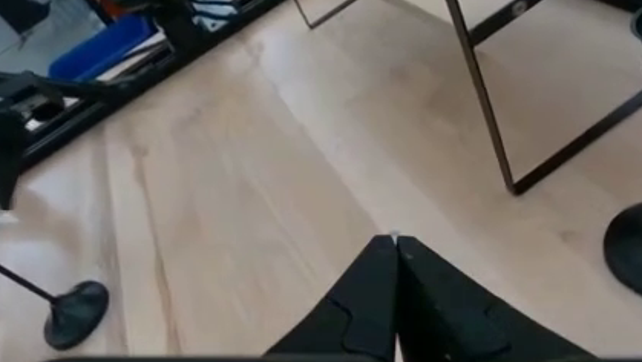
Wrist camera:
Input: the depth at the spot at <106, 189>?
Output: That's 63.5 cm.
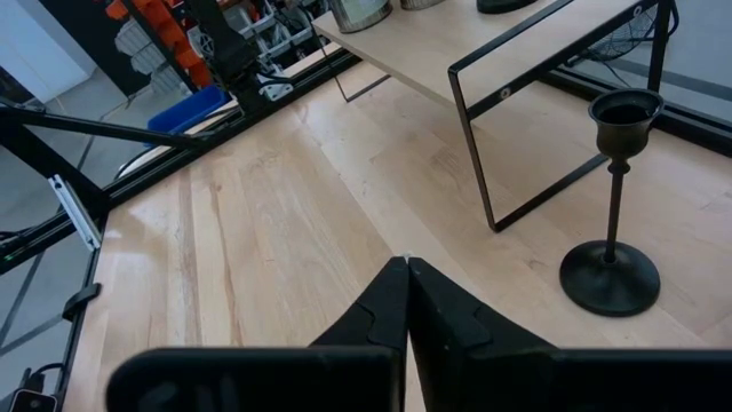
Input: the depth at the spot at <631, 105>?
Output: That's 19.6 cm.
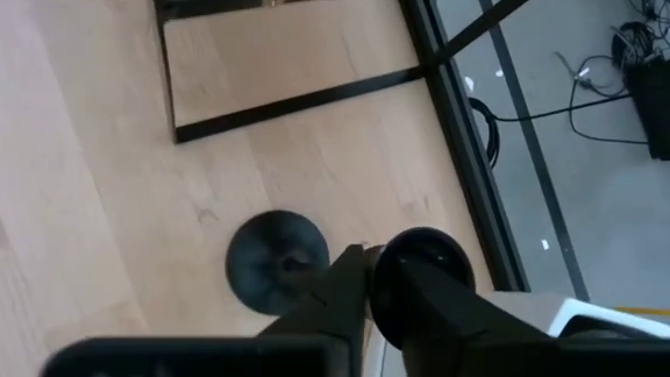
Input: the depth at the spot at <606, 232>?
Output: That's 164.2 cm.
